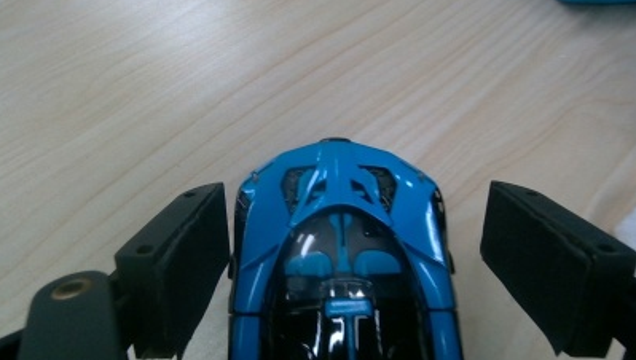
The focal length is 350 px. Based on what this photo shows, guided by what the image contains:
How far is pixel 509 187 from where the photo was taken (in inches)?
3.41

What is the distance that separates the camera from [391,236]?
10.6 centimetres

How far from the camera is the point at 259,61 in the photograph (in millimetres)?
168

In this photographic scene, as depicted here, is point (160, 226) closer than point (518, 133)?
Yes

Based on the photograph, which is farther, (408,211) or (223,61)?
(223,61)

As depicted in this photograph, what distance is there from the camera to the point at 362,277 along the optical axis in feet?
0.32

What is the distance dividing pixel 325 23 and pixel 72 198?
14.2cm

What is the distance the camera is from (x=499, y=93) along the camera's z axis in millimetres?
160

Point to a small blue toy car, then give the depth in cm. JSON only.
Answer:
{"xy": [343, 252], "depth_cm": 10.3}

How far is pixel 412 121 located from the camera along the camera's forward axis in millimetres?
153

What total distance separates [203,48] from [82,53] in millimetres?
59

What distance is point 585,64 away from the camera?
16.8 cm

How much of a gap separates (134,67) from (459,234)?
164 mm

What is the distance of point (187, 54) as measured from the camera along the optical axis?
170mm

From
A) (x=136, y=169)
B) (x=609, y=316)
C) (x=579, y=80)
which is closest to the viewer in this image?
(x=609, y=316)

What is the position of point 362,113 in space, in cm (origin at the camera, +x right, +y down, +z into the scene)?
(2.0, -3.0, 15.4)

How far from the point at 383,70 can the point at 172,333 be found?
0.465 ft

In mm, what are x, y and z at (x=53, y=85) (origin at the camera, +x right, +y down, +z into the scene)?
(-123, -44, 161)
